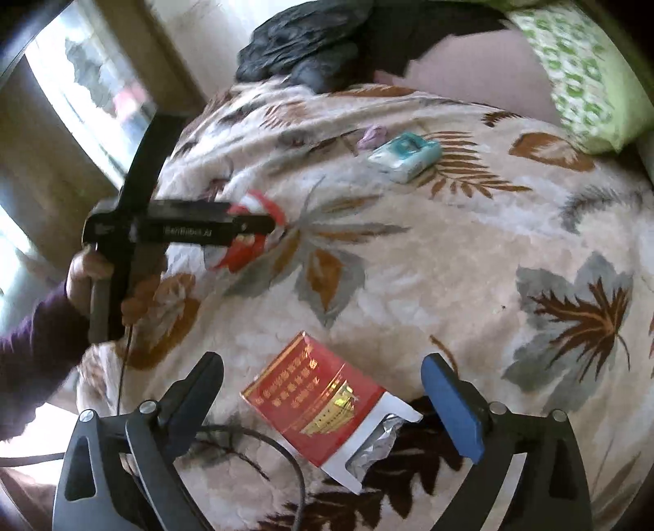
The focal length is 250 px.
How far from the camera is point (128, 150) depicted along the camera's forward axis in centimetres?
72.2

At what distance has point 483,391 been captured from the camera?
115mm

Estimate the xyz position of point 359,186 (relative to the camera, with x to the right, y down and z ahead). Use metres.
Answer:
(0.037, -0.096, 0.238)

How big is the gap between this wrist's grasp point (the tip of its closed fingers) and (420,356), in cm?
6.0

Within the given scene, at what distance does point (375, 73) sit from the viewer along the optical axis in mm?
387

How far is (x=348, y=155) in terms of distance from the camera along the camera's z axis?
27.2 centimetres

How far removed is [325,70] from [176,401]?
552 millimetres

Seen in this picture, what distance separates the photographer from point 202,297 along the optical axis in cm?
21.8

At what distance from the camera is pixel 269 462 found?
123 mm

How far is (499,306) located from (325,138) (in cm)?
30.8

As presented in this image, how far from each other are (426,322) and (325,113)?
40.2 cm

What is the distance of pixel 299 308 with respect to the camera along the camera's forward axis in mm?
185

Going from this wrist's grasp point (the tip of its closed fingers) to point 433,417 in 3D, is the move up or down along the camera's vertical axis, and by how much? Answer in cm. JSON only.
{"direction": "down", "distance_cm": 4.0}

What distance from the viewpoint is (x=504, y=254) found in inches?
6.18

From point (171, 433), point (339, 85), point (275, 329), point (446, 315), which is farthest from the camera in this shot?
point (339, 85)

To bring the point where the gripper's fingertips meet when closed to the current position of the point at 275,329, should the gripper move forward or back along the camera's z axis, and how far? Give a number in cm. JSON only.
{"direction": "forward", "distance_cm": 5.0}

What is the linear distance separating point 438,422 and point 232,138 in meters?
0.544

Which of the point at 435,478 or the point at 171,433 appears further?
the point at 435,478

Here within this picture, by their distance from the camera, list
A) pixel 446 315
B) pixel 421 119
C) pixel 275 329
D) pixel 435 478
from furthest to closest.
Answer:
1. pixel 421 119
2. pixel 275 329
3. pixel 446 315
4. pixel 435 478

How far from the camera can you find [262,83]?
531 millimetres

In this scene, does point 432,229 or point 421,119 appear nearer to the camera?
point 432,229

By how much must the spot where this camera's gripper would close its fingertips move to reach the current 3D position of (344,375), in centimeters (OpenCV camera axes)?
(1.0, 1.1, -0.9)

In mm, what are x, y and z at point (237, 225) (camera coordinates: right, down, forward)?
(-65, -43, 182)

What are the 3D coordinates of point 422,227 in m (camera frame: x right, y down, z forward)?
(0.083, -0.045, 0.193)

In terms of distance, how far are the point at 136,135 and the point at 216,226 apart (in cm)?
108.4

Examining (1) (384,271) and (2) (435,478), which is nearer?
(2) (435,478)

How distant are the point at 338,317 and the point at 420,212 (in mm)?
118
